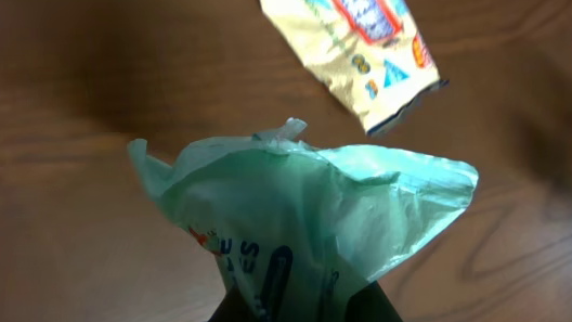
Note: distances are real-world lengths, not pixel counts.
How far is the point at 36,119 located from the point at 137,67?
8.4 centimetres

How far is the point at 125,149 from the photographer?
11.24 inches

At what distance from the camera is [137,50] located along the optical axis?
29.5 centimetres

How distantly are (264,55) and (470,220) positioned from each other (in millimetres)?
281

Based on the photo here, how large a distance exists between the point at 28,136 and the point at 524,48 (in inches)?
21.37

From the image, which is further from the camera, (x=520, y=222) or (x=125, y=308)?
(x=520, y=222)

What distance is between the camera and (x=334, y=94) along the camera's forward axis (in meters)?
0.326

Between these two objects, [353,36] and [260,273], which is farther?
[353,36]

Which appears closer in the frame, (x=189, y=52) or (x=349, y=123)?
(x=189, y=52)

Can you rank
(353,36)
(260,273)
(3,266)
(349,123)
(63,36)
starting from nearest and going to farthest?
(260,273), (3,266), (63,36), (353,36), (349,123)

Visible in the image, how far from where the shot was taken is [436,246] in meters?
0.363

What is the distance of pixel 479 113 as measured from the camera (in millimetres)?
400

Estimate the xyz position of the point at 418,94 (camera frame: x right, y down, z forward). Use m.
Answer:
(0.130, -0.065, 0.338)

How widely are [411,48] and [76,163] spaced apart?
0.303 metres

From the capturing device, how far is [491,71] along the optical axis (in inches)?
16.31

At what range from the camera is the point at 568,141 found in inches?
17.30

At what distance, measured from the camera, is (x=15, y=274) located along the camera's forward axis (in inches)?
10.07

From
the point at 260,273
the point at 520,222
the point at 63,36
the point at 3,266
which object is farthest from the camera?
the point at 520,222

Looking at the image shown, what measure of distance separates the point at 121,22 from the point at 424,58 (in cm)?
27.5

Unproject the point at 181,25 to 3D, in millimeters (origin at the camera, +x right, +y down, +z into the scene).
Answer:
(-91, -119, 308)

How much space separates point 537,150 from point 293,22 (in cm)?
34.0

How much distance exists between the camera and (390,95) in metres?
0.319

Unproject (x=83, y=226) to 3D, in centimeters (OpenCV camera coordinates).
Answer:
(-15.3, 4.9, 27.1)
